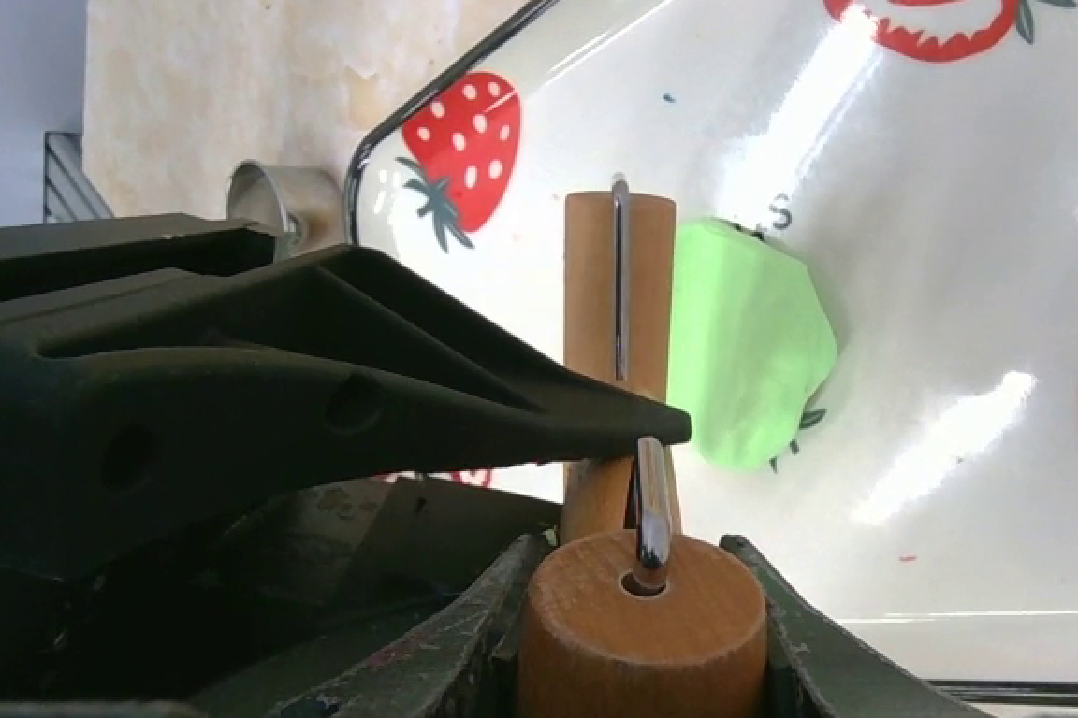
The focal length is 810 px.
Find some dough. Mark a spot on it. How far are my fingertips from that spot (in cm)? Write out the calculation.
Where the fingertips would meet: pixel (637, 551), depth ≈ 14.9 cm
Dough: pixel (755, 341), depth ≈ 27.8 cm
Forward = object depth - fingertip depth = 27.8 - 14.9 = 12.9 cm
Right of the fingertips ≈ 3.7 cm
Down from the fingertips ≈ -5.4 cm
Total distance = √(forward² + right² + down²) = √(12.9² + 3.7² + (-5.4)²) = 14.5 cm
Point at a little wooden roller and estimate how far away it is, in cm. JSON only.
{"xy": [618, 285], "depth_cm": 20.7}
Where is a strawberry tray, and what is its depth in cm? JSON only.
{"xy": [989, 172], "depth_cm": 22.4}
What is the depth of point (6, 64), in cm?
61.3
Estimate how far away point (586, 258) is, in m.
0.21
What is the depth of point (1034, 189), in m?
0.22
